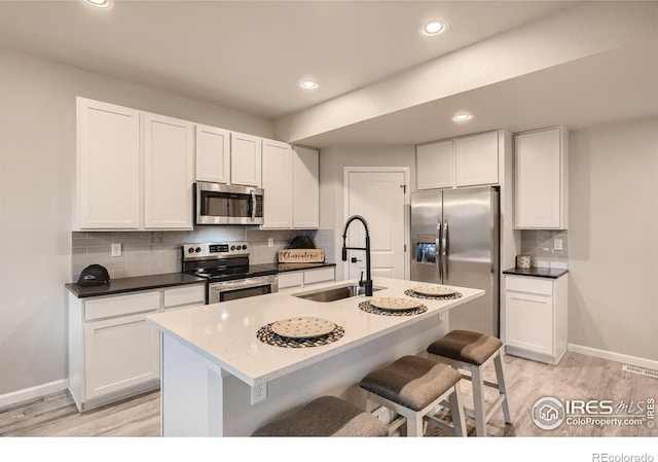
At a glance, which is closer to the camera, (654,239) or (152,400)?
(152,400)

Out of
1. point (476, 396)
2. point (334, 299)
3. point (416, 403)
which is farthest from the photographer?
point (334, 299)

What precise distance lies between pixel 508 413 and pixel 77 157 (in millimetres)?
3491

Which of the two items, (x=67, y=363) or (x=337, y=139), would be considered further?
(x=337, y=139)

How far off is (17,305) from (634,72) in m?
4.55

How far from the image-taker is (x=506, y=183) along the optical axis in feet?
11.6

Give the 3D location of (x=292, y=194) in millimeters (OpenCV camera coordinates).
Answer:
(-429, -423, 4098)

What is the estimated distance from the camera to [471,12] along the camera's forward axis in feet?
6.88

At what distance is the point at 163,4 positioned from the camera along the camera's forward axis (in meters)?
2.06

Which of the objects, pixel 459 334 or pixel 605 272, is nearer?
pixel 459 334

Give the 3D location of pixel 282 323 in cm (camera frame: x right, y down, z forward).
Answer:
(-20, 40, 149)

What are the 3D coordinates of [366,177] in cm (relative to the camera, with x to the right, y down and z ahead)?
(45, -64, 420)

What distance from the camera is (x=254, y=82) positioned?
3146 mm

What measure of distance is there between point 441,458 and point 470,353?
2.98ft

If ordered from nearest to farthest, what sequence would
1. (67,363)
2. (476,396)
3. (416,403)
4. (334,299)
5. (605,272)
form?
(416,403) → (476,396) → (334,299) → (67,363) → (605,272)

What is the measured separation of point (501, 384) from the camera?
2.24m

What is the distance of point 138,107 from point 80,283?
1613mm

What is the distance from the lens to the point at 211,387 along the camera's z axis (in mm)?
1362

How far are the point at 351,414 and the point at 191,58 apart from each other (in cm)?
268

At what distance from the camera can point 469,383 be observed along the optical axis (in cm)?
284

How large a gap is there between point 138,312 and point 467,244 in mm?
3050

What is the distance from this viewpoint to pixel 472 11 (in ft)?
6.86

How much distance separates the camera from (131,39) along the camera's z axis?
242cm
